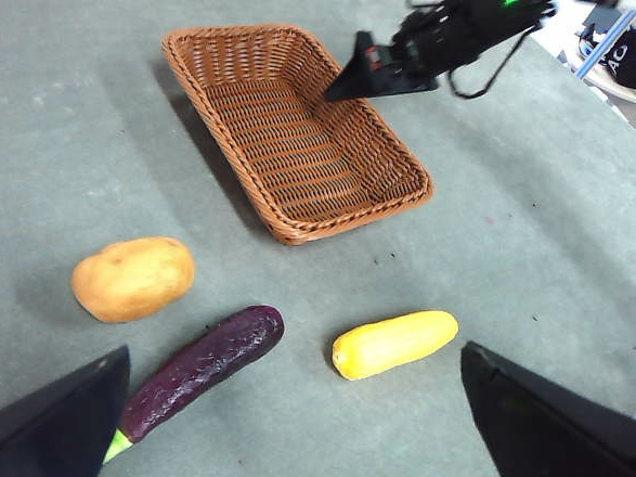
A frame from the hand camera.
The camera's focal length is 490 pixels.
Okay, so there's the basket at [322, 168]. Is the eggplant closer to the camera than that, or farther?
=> Closer
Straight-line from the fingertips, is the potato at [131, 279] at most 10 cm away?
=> No
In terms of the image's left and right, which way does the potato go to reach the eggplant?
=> Right
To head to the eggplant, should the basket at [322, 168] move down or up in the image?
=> Down
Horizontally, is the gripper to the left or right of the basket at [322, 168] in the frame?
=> Left
